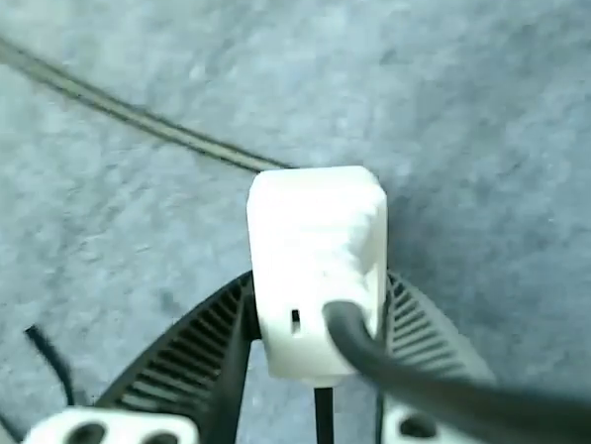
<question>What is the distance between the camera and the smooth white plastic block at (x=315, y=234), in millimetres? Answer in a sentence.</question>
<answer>The range from the camera to the smooth white plastic block at (x=315, y=234) is 98 millimetres.</answer>
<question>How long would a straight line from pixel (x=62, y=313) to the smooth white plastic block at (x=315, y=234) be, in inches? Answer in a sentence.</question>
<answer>The real-world distance between pixel (x=62, y=313) and the smooth white plastic block at (x=315, y=234) is approximately 4.8 inches.</answer>
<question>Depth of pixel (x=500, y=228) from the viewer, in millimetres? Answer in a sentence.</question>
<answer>The estimated depth of pixel (x=500, y=228) from the camera is 140 millimetres.</answer>
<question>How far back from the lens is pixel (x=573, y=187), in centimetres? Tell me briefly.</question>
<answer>The z-distance from the camera to pixel (x=573, y=187) is 13.3 centimetres.</answer>
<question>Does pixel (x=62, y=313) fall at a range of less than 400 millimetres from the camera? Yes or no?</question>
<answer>Yes</answer>
